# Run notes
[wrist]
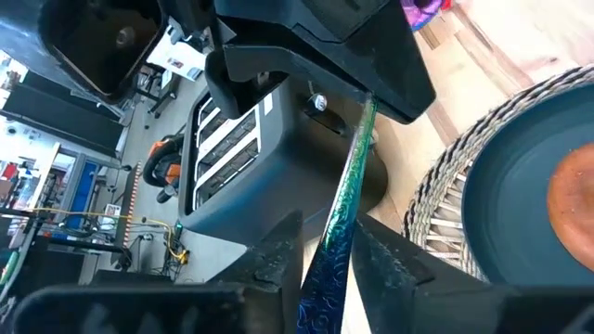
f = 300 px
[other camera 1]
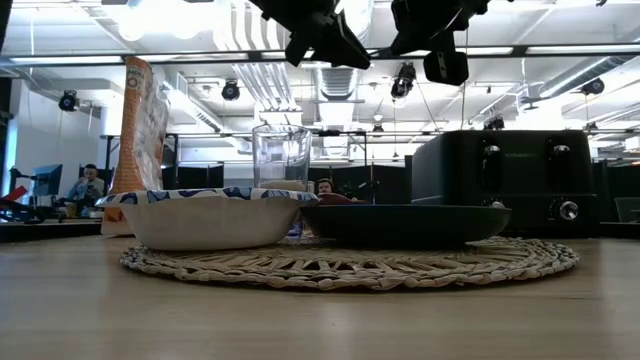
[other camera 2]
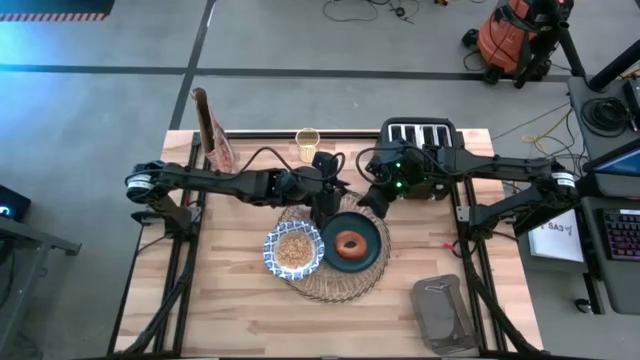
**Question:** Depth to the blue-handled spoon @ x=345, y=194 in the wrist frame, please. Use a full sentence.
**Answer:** Relative to the camera, the blue-handled spoon @ x=345, y=194 in the wrist frame sits at a depth of 9.7 centimetres.

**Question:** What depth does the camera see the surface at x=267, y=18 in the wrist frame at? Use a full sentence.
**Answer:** The camera's distance to the surface at x=267, y=18 in the wrist frame comes out to 10.3 centimetres.

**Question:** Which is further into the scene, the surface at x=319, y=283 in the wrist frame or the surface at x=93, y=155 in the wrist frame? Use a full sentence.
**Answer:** Of the surface at x=319, y=283 in the wrist frame and the surface at x=93, y=155 in the wrist frame, the one farther from the camera is the surface at x=93, y=155 in the wrist frame.

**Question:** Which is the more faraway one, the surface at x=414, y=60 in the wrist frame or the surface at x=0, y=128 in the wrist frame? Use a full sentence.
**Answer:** Of the surface at x=414, y=60 in the wrist frame and the surface at x=0, y=128 in the wrist frame, the more distant from the viewpoint is the surface at x=0, y=128 in the wrist frame.

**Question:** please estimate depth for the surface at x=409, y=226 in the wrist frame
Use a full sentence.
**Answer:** The estimated depth of the surface at x=409, y=226 in the wrist frame from the camera is 32.7 centimetres.

